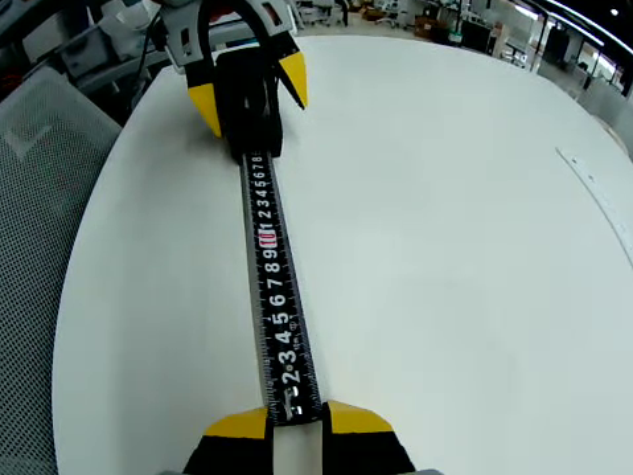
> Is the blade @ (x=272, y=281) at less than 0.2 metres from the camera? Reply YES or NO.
YES
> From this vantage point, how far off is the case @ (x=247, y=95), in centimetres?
18.4
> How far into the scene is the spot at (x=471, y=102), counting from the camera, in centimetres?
31.5
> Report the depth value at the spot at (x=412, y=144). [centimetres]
23.8
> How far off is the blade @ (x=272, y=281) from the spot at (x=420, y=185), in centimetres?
13.6
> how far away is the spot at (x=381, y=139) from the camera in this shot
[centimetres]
24.0
